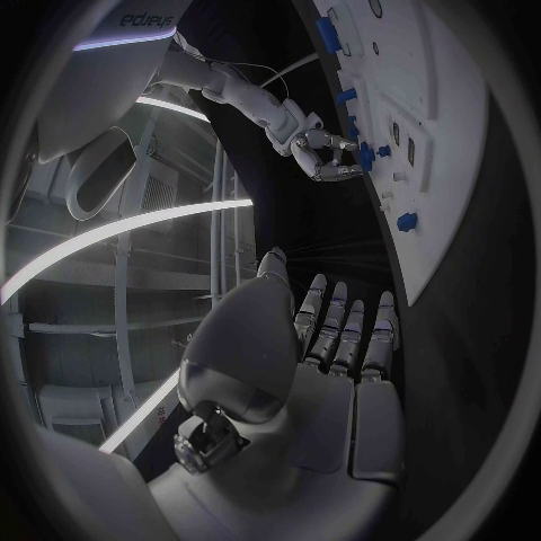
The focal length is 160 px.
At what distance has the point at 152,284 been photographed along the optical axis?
170.1 centimetres

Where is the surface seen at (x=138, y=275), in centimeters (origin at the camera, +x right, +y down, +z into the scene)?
(-176.1, 4.6, 154.9)

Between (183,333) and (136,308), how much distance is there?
0.86 meters

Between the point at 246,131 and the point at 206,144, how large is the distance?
2267mm

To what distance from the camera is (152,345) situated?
190.7 cm

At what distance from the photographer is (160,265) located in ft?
6.59

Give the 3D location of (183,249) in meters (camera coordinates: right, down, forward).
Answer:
(-1.511, -0.291, 2.316)

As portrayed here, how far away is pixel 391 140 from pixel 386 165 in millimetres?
74

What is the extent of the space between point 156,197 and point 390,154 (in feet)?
9.18

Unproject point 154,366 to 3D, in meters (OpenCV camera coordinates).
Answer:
(-1.922, 1.248, 1.878)

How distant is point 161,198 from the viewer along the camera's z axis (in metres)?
2.00

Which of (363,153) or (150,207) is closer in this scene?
(363,153)

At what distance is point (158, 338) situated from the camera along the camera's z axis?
1992 mm

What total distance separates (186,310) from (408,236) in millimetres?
2783

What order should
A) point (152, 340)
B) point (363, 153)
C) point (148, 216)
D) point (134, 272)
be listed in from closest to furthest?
1. point (363, 153)
2. point (148, 216)
3. point (134, 272)
4. point (152, 340)

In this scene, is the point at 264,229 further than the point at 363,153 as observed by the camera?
Yes

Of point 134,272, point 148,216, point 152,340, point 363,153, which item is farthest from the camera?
point 152,340

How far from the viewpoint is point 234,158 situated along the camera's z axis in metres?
1.46

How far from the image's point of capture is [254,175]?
5.031 ft

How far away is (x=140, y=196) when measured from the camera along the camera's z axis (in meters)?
1.71

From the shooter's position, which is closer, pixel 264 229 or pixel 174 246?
pixel 264 229

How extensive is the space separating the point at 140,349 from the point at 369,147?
116.63 inches

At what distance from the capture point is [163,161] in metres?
2.05
